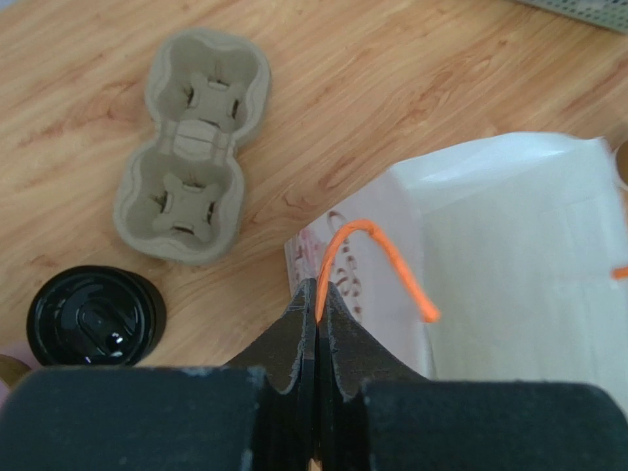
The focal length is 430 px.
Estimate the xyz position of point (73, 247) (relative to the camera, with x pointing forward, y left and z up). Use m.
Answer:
(0.412, 0.233, -0.012)

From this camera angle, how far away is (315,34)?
0.476 metres

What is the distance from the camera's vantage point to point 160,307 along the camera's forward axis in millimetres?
380

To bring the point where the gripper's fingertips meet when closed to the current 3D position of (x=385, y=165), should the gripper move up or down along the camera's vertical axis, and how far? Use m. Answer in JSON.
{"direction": "up", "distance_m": 0.097}

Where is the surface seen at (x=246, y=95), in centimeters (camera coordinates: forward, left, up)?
(38.6, 6.1, 12.7)

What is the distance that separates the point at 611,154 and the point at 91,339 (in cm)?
58.9

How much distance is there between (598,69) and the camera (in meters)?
0.519

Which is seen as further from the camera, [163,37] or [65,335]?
[163,37]

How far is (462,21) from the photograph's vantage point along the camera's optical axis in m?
0.503

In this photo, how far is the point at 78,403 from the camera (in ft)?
0.104

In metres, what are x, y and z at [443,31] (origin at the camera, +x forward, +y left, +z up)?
(0.498, -0.152, 0.240)

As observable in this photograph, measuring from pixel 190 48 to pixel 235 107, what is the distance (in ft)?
0.216

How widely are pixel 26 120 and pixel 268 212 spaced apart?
25.6 cm

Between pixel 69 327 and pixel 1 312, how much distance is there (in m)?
0.124

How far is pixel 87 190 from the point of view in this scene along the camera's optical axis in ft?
1.382

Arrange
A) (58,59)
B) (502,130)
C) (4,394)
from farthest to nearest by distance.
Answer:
(502,130), (58,59), (4,394)

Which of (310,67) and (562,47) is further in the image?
(562,47)

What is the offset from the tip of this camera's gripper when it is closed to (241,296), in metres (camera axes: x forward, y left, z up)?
(0.276, 0.074, -0.041)

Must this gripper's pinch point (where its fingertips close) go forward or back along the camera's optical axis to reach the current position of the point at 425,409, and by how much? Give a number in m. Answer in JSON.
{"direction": "back", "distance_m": 0.118}

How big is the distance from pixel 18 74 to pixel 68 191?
0.131 metres

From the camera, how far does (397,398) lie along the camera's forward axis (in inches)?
1.25

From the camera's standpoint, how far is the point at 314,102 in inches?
18.28

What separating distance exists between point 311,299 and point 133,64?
42.3cm

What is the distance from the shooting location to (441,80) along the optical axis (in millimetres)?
489

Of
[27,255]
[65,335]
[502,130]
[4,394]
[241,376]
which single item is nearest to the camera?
[241,376]

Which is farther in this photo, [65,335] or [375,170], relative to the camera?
[375,170]

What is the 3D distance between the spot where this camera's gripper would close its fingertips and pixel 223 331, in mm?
294
